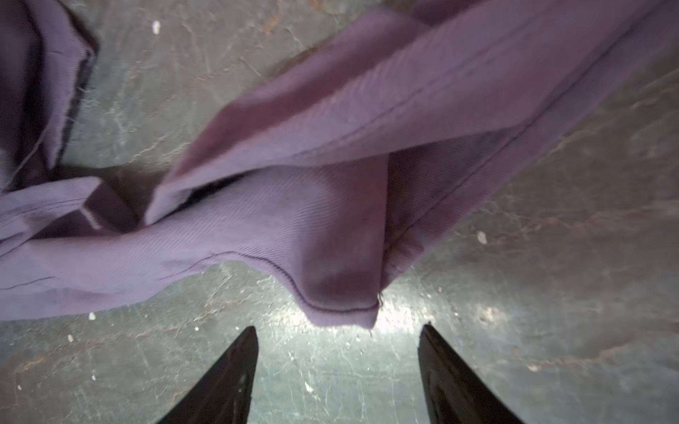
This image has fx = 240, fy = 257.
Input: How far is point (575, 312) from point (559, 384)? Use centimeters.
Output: 3.6 cm.
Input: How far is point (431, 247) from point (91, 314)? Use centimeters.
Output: 30.8 cm.
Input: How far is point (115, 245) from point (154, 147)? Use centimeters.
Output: 7.5 cm.
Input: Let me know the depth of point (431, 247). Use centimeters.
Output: 12.5 cm.
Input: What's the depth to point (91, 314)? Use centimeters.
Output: 22.5 cm.
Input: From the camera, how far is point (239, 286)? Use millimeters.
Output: 167 mm.
